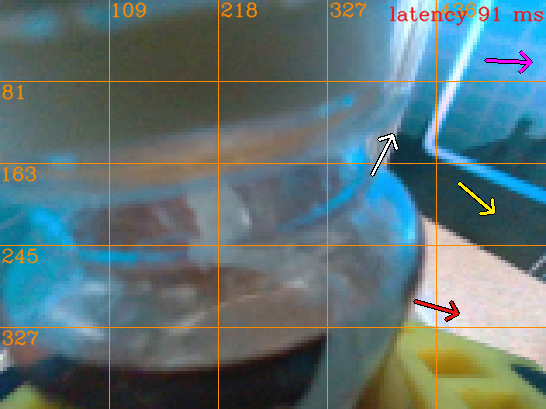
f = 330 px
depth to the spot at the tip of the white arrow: 60.2 cm.
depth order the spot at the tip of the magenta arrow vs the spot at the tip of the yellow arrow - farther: The spot at the tip of the yellow arrow.
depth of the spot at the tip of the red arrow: 52.0 cm.
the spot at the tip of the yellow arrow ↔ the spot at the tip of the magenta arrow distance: 24.5 cm.
